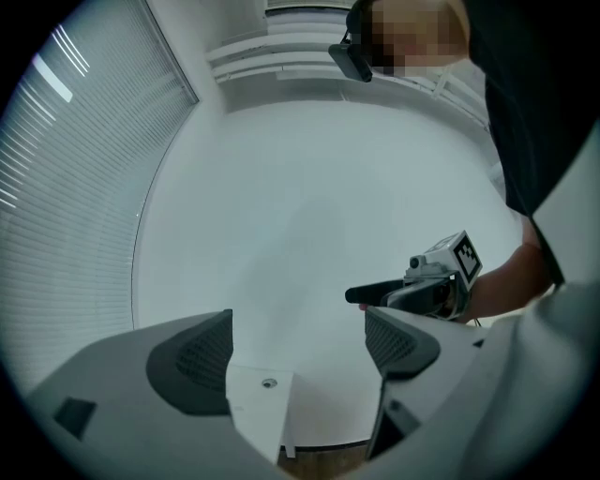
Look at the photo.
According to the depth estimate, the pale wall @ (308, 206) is 0.684 m from the camera.
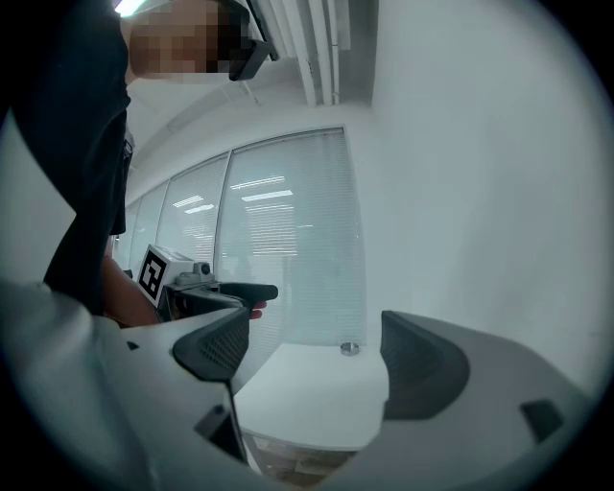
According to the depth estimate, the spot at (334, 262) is 0.869 m from the camera.
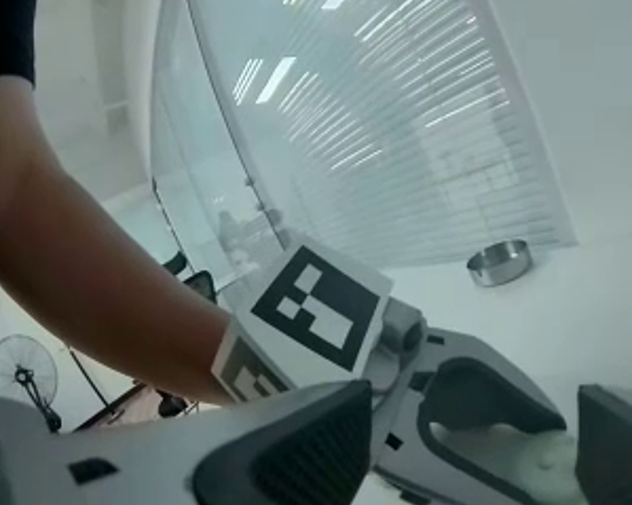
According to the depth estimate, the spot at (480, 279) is 0.441 m from the camera.
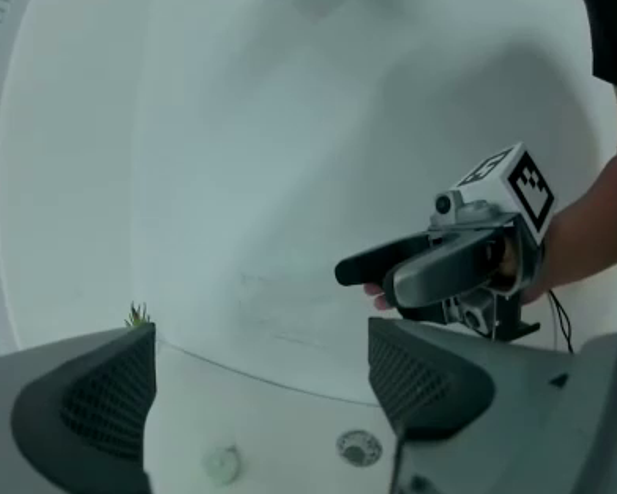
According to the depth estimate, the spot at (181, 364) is 0.452 m from the camera.
